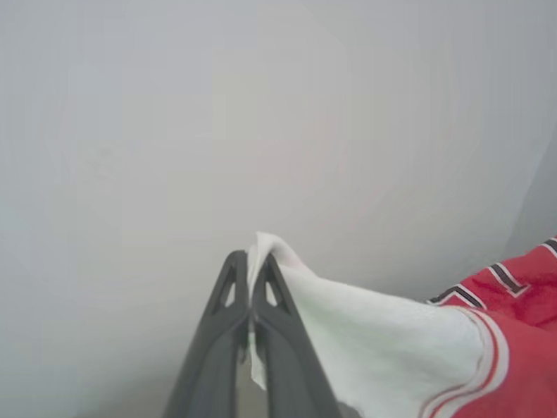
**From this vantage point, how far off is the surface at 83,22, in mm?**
305 mm

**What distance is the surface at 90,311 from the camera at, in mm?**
508 mm

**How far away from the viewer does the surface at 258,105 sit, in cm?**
39.9 cm

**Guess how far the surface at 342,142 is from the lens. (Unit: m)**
0.461 m

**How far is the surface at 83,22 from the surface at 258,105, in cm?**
19.3 cm

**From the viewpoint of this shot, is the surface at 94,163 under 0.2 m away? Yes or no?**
No

